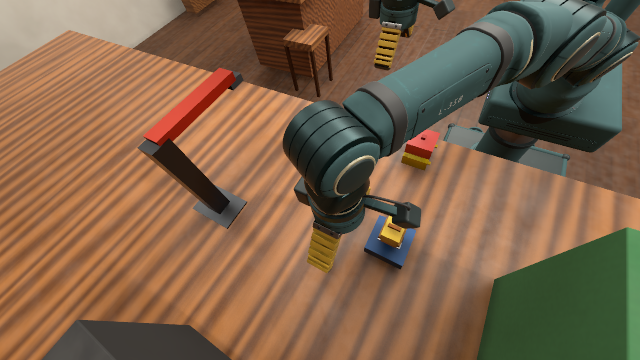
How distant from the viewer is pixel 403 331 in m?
0.456

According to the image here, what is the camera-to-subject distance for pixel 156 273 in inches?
22.46

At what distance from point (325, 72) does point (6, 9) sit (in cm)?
280.6

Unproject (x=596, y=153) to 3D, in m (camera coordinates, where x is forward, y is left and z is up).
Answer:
(1.601, -1.762, 0.169)

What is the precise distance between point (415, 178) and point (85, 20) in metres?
3.739

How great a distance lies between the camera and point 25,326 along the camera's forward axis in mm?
545

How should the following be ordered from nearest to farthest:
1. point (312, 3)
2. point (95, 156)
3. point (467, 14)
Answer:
point (95, 156) < point (312, 3) < point (467, 14)

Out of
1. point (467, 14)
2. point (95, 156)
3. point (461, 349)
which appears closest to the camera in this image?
point (461, 349)

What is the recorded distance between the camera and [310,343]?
464 millimetres

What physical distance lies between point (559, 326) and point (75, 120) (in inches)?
53.53

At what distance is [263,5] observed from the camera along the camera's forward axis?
191.5 cm

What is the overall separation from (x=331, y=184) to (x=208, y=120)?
2.446 ft

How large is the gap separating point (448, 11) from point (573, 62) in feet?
0.663

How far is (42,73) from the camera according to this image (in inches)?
43.89

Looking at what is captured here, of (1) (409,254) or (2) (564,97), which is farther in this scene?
(2) (564,97)

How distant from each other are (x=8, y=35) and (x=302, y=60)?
8.621ft

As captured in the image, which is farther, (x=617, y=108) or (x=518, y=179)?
(x=617, y=108)

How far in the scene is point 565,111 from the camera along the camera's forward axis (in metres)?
0.661

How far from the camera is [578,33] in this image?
0.928 feet

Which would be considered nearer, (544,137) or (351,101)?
(351,101)

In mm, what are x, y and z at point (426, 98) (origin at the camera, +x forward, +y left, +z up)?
(218, -92, 71)

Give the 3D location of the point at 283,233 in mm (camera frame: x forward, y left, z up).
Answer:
(582, 85, -124)

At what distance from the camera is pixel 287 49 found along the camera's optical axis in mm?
1944
